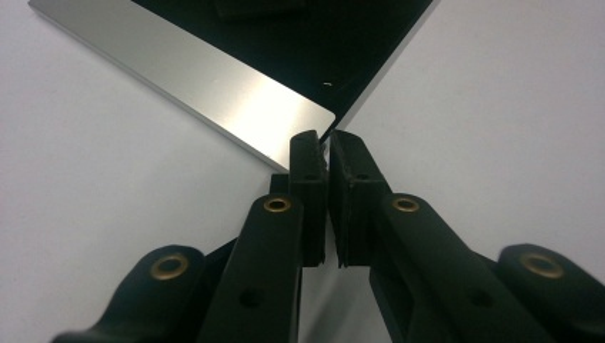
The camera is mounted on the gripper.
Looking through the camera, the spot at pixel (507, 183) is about 10.9 cm away.
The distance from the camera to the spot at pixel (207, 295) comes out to 6.0 cm.
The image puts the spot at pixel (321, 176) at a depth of 8.3 cm.
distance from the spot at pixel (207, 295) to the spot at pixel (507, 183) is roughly 10.6 cm
